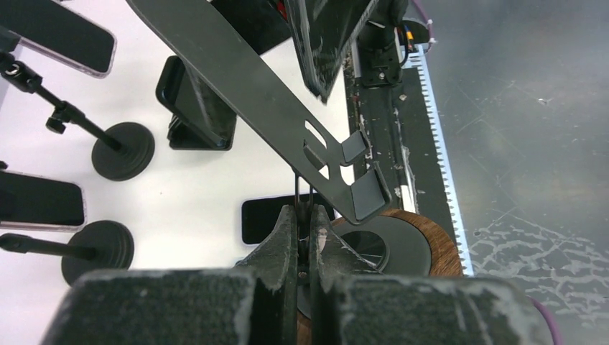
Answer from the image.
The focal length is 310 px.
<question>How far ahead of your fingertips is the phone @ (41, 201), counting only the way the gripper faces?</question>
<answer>11.9 cm</answer>
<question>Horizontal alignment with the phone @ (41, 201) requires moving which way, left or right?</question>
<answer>left</answer>
